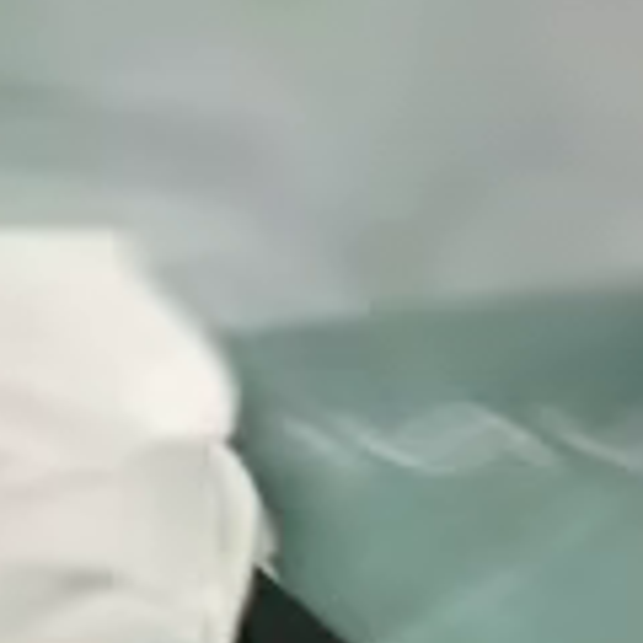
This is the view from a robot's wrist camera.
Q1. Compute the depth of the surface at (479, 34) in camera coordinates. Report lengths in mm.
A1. 172

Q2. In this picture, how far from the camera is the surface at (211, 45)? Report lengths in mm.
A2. 203

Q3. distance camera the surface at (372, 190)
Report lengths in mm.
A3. 194

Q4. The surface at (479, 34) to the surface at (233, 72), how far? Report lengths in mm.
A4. 47

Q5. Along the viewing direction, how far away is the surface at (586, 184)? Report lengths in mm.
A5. 172

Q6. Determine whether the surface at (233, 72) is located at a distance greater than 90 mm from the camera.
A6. yes

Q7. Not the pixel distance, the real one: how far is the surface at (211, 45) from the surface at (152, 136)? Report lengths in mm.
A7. 23

